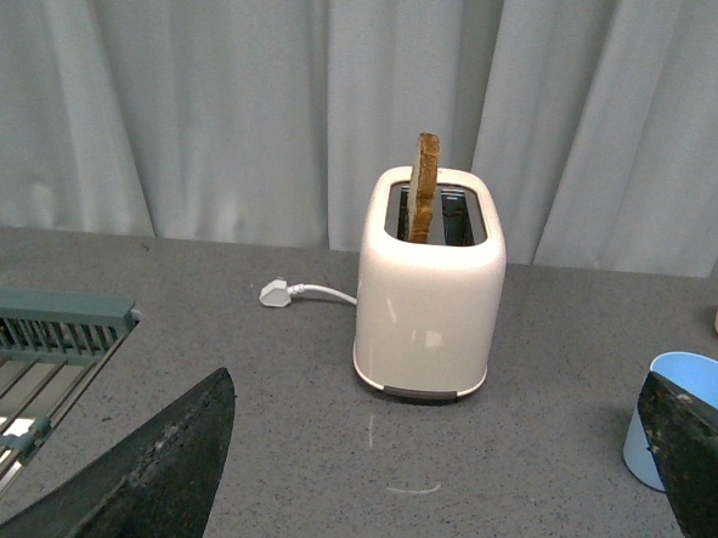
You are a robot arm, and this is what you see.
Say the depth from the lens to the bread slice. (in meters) about 0.400 m
